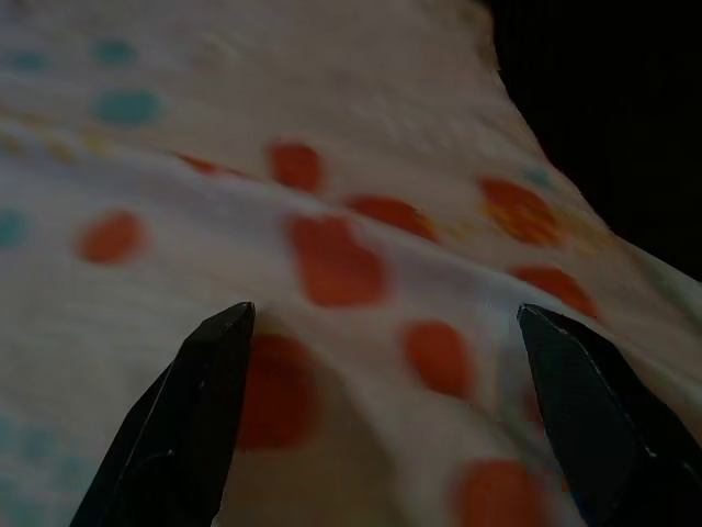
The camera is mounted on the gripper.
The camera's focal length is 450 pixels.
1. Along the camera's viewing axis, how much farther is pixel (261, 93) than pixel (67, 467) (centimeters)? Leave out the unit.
7.9
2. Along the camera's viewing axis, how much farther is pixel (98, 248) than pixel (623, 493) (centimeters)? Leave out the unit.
6.1
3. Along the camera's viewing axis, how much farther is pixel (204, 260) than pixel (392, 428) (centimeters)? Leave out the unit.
2.1
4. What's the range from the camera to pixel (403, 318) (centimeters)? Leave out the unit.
12.0
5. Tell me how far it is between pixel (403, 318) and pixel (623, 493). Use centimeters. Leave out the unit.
6.1
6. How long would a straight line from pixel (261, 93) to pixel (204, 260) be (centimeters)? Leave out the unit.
8.8
